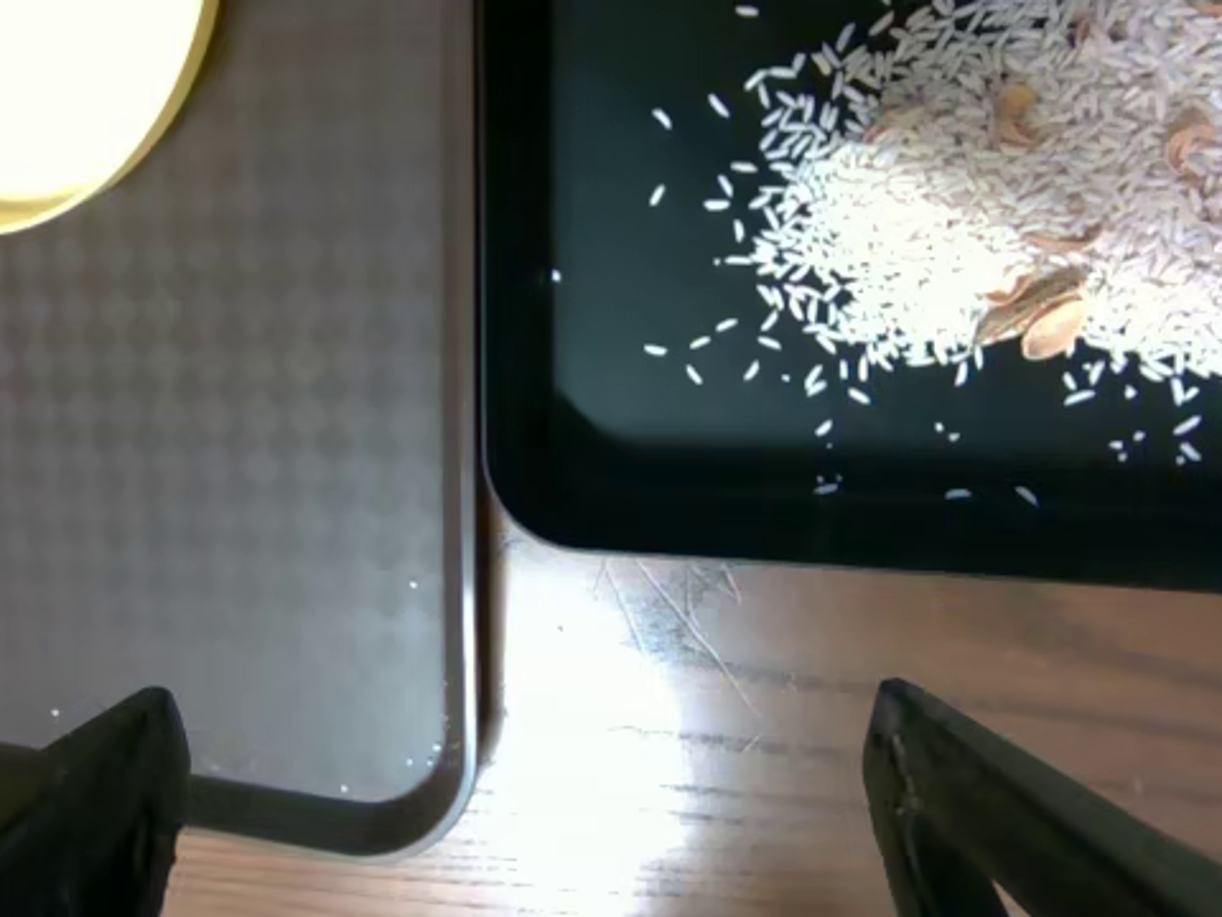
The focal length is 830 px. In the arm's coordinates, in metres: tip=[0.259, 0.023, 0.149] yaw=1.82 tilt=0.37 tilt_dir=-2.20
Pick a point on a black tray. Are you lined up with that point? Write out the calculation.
Black tray: at (645, 462)
Spot straight below the gripper: (638, 500)
Gap right in the image ≈ 0.002 m
Gap up in the image ≈ 0.011 m
Image right, in the arm's axes = (cos(yaw), sin(yaw)) = (cos(1.82), sin(1.82)) = (-0.247, 0.969)
Image up, in the arm's axes = (-sin(yaw), cos(yaw)) = (-0.969, -0.247)
Move = gap right × image right + gap up × image up = 0.002 × (-0.247, 0.969) + 0.011 × (-0.969, -0.247) = (-0.011, -0.001) m
Target = tip + move = (0.259, 0.023) + (-0.011, -0.001) = (0.248, 0.022) m
Distance to move = √((-0.011)² + (-0.001)²) = 0.011 m
Lined up (within 0.02 m)? 0.011 < 0.02, so yes
